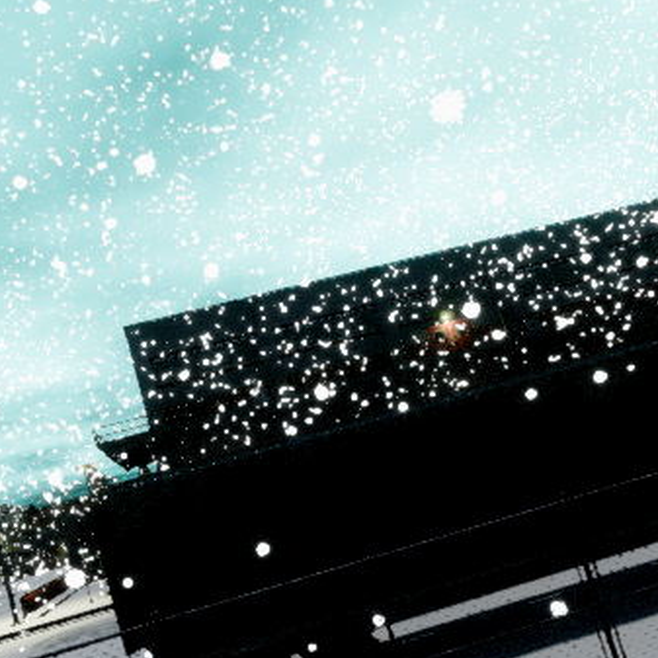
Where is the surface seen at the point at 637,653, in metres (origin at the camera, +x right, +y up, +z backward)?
(3.98, -4.28, -8.23)

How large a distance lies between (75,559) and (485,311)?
32949mm

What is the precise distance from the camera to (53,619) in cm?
2267

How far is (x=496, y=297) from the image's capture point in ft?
145

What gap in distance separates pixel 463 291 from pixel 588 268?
9095 mm

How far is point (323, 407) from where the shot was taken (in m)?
39.6

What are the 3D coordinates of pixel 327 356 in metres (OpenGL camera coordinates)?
(-0.35, -2.00, -40.65)

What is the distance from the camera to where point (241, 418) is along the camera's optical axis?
125 ft

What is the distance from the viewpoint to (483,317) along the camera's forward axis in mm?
43886

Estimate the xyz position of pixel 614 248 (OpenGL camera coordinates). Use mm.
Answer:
(18962, 4857, -47634)

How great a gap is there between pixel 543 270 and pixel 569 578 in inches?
1401

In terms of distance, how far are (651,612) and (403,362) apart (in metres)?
31.8

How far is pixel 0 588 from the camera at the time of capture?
68763 mm

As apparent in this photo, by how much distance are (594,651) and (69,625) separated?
67.6ft

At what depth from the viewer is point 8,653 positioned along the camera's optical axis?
1898cm

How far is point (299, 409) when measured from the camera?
39.3 meters

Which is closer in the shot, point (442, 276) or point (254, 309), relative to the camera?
point (254, 309)

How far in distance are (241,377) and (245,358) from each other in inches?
52.3

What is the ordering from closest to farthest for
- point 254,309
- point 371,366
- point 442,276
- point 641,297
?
point 371,366
point 254,309
point 442,276
point 641,297

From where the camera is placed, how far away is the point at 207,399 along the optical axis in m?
38.1

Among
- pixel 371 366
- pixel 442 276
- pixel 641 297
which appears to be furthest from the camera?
pixel 641 297

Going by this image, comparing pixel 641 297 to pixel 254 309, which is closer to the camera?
pixel 254 309
